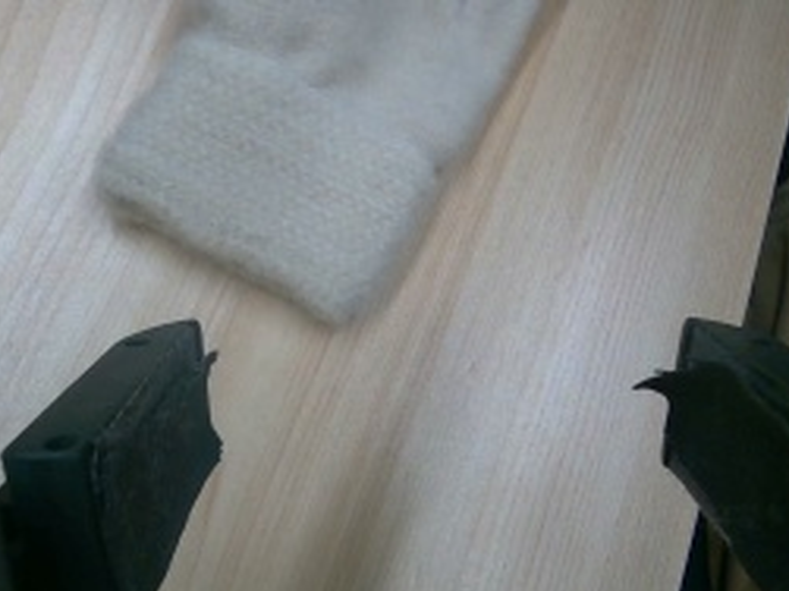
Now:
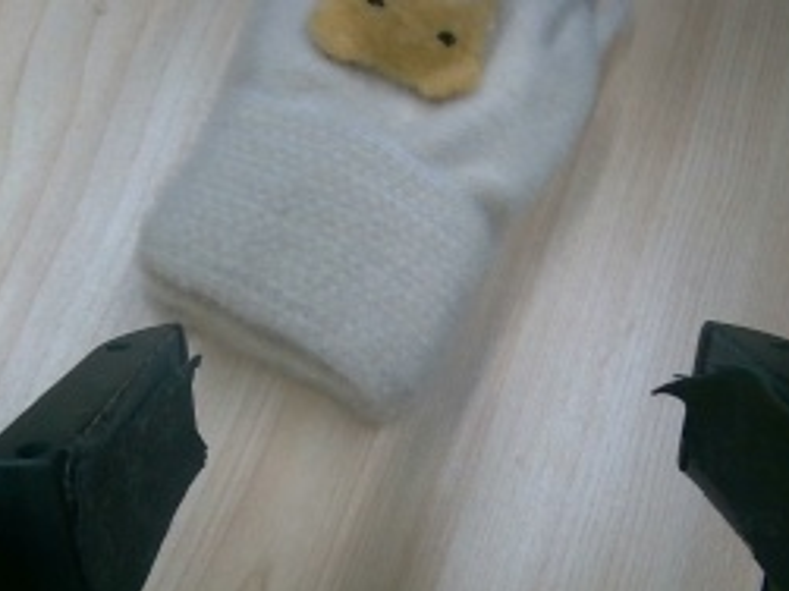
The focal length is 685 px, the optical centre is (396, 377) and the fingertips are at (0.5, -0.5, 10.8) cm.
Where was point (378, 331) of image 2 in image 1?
[338, 262]
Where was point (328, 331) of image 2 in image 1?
[288, 261]
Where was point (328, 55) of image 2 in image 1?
out of view
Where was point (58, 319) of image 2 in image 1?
[5, 213]
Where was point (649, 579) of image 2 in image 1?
[595, 485]
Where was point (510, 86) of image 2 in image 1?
out of view
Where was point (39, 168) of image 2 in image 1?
out of view
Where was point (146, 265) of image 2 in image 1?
[102, 184]
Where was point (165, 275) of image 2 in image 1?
[123, 197]
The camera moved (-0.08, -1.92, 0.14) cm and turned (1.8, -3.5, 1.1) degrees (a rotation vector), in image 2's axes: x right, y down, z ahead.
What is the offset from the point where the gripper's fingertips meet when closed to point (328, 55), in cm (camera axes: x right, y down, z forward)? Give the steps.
Same point in image 1: out of view, so can't triangulate
Depth by eye ≈ 15.6 cm
Right of the camera = (x − centre x) × depth / focal length = (328 − 396) × 15.6 / 685 = -1.5 cm
Down from the camera = (y − centre y) × depth / focal length = (55 − 377) × 15.6 / 685 = -7.3 cm
From the fingertips = (right, down, depth) − fingertips = (-1.5, -7.3, 15.6) − (0.5, -0.5, 10.8) = (-2.0, -6.8, 4.8) cm
Between the fingers? no
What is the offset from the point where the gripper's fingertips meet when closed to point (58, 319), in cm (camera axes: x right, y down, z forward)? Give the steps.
Same point in image 1: (5, 213)
Lens distortion: small
Without the rotation = (5, 213) rotated by (-1.8, 3.5, -1.1) degrees = (58, 247)
Shift in y = 247 − 319 = -72 px
Pixels from centre = 247 − 377 = -130 px
Depth = (focal length × move down − pixels from centre × move ahead) / shift = (685 × (-1.92) − (-130) × 0.14) / (-72) = (-1315.2 − (-18.2)) / (-72) = -1297 / (-72) = 18.0 cm
Right of the camera = (x − centre x) × depth / focal length = (58 − 396) × 18.0 / 685 = -8.9 cm
Down from the camera = (y − centre y) × depth / focal length = (319 − 377) × 18.0 / 685 = -1.5 cm
From the fingertips = (right, down, depth) − fingertips = (-8.9, -1.5, 18.0) − (0.5, -0.5, 10.8) = (-9.4, -1.0, 7.2) cm
Between the fingers? no
